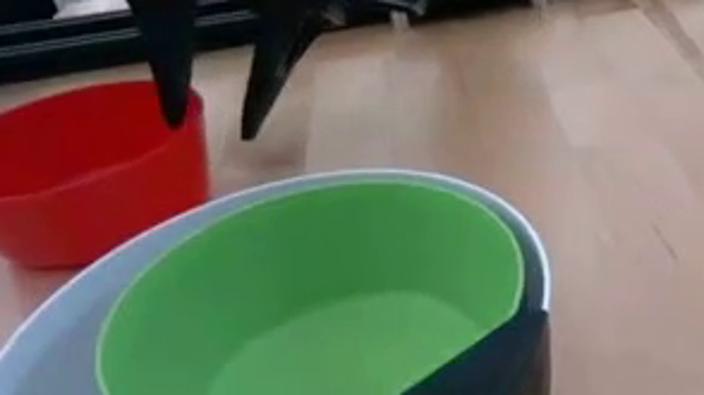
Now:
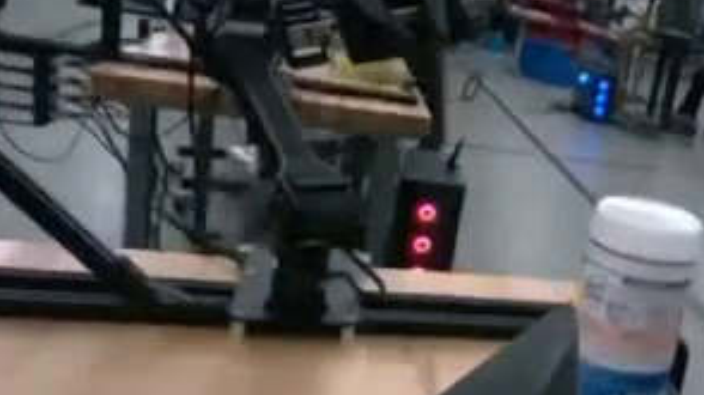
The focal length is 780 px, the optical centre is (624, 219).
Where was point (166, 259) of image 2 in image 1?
out of view
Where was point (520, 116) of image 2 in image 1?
out of view
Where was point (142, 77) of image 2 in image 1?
out of view
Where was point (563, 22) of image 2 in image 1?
out of view
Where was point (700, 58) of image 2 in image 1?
out of view
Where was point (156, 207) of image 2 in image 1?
out of view
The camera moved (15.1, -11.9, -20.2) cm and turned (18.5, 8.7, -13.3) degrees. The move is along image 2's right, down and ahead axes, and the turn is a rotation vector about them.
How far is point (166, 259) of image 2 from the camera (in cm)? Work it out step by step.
Same point in image 1: out of view, so can't triangulate
Depth by eye ≈ 89.4 cm
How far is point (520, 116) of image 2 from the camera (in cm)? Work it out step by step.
Same point in image 1: out of view, so can't triangulate
Depth by eye ≈ 589.8 cm
